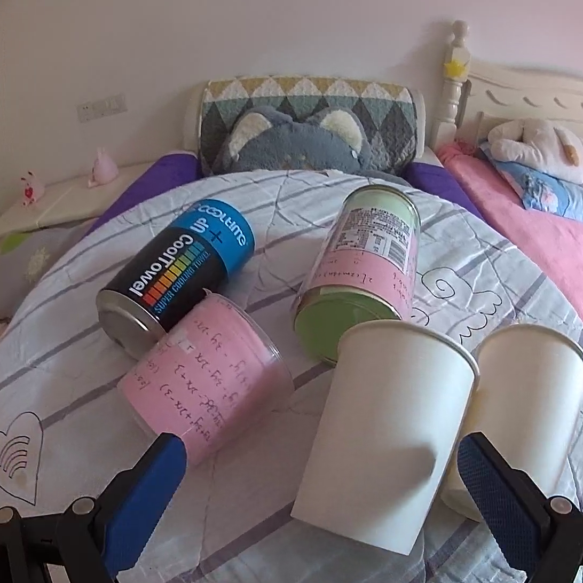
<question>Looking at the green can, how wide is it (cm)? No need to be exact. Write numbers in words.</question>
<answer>Six centimetres.</answer>
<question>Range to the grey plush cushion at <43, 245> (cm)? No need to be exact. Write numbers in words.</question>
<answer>Seventy-five centimetres.</answer>
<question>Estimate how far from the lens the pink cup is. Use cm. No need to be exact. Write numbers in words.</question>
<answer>Fourteen centimetres.</answer>
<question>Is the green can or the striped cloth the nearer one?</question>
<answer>The striped cloth.</answer>
